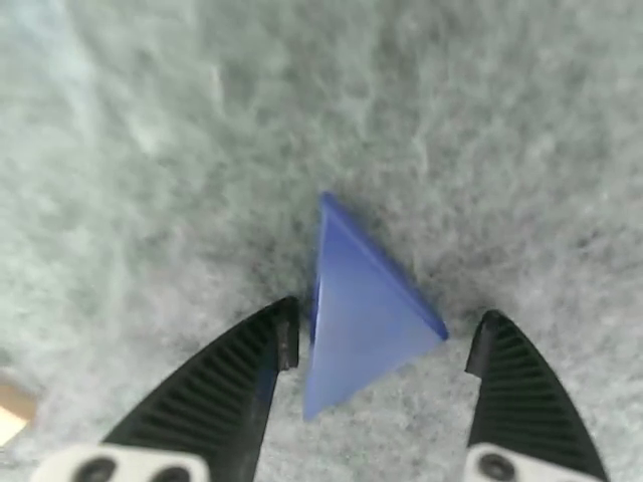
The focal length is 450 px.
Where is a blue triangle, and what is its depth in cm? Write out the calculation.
Location: (362, 305)
Edge pixels: (311, 305), (437, 314)
Size in pixels = √((437 − 311)² + (314 − 305)²) = 126 px
True size ≈ 3.2 cm
Distance from the camera = focal length × true size / size in pixels = 450 × 3.2 / 126 = 11.4 cm
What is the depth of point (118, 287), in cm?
12.0
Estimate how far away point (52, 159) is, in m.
0.102
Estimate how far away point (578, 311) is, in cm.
11.8
